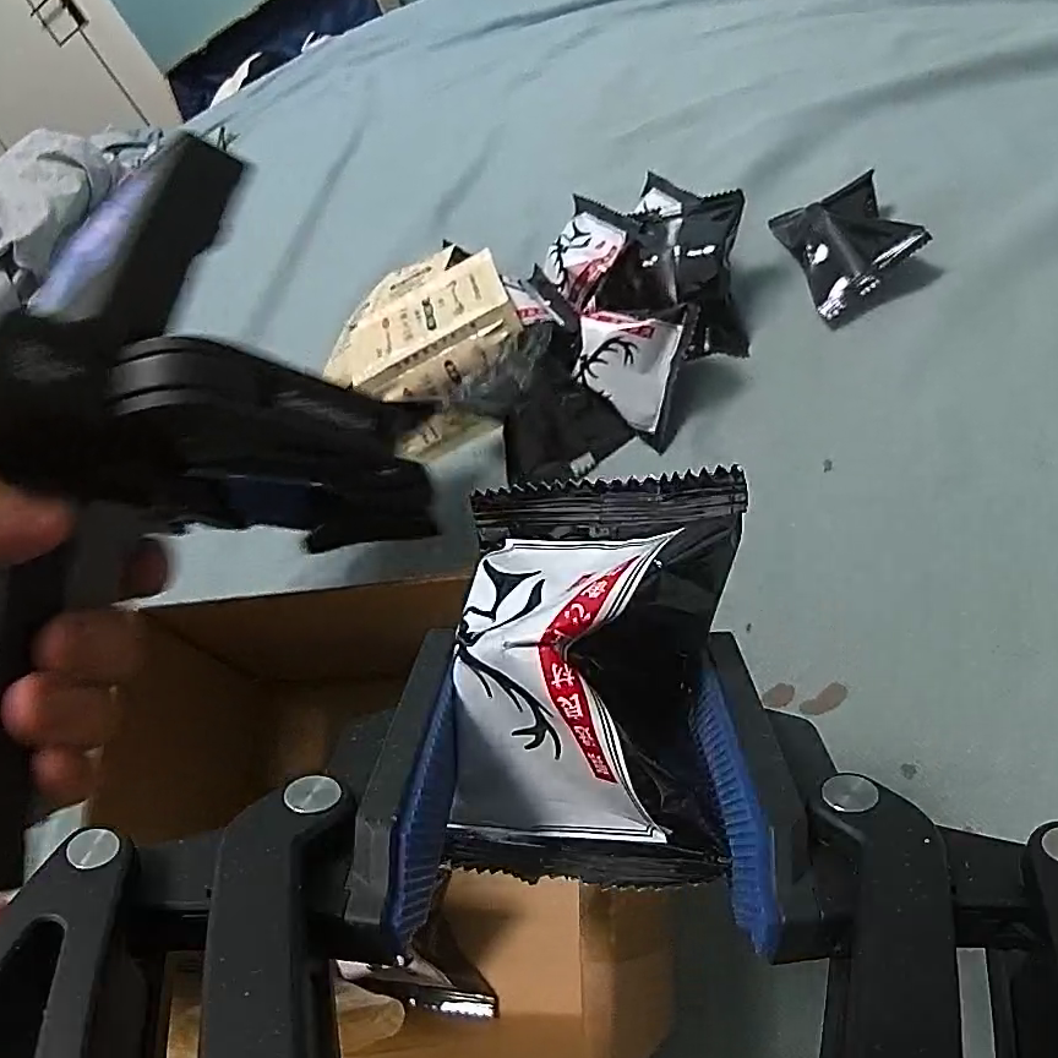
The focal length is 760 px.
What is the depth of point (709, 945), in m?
0.181
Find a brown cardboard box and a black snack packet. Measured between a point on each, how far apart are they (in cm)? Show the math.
Brown cardboard box: pixel (243, 701), depth ≈ 26.2 cm
Black snack packet: pixel (595, 584), depth ≈ 11.0 cm
Gap across the image ≈ 15.1 cm
Depth gap = 26.2 - 11.0 = 15.2 cm
Total distance = sqrt(gap across the image^2 + depth gap^2) = sqrt(15.1^2 + 15.2^2) = 21.4 cm
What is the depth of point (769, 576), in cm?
24.1
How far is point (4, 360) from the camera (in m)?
0.126
